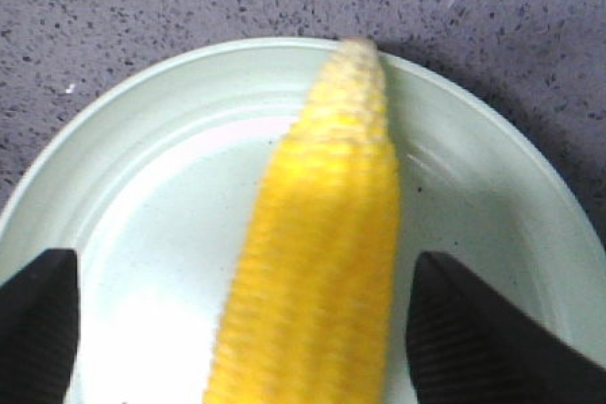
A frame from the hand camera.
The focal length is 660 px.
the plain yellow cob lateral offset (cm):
1.2 to the right
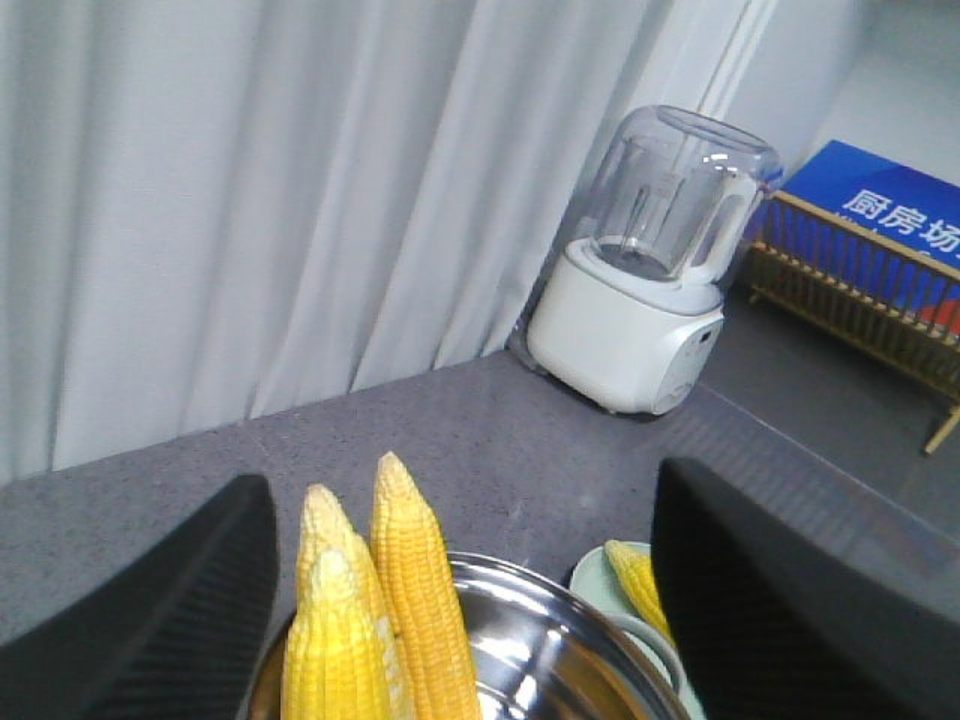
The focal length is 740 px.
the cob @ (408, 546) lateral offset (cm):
2.5 to the left
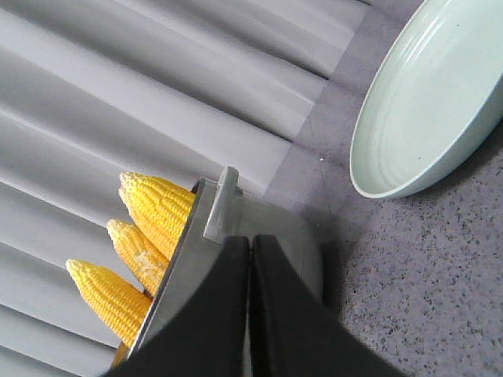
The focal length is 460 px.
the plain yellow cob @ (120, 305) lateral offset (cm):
12.9 to the left
